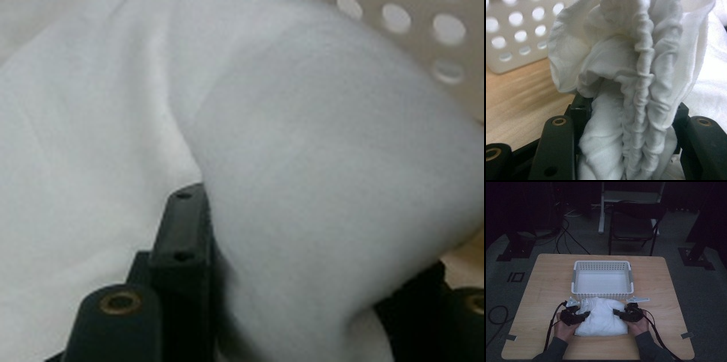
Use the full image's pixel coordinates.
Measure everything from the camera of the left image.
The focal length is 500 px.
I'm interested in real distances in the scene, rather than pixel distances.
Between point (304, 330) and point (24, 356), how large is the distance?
63 millimetres

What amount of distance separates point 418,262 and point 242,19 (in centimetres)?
5.4

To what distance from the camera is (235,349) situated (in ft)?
0.268

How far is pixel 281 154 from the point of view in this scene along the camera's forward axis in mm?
79

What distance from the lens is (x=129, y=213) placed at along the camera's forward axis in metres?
0.106

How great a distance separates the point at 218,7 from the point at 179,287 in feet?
0.182

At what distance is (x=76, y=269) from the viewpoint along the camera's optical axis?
0.351 feet

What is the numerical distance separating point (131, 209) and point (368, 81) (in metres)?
0.055

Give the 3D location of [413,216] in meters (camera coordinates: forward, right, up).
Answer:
(0.068, 0.023, -0.005)

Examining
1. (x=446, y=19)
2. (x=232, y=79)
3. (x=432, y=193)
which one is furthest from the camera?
(x=446, y=19)

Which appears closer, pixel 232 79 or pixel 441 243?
pixel 441 243

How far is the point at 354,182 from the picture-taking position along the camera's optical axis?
0.072 metres

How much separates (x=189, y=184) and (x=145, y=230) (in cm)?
1.5

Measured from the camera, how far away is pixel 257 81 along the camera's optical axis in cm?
8.6

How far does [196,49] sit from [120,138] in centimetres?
2.6

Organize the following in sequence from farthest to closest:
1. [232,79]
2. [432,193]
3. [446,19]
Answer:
[446,19] → [232,79] → [432,193]

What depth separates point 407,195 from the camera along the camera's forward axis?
0.069 m

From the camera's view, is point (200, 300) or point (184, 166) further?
point (184, 166)

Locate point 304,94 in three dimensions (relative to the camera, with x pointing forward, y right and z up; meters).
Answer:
(0.081, 0.010, 0.014)

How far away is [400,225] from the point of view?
0.068 meters

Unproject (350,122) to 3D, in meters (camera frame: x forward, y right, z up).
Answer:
(0.075, 0.016, 0.009)

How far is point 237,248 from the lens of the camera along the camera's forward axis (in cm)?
8.2

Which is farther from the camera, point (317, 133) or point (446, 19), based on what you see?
point (446, 19)
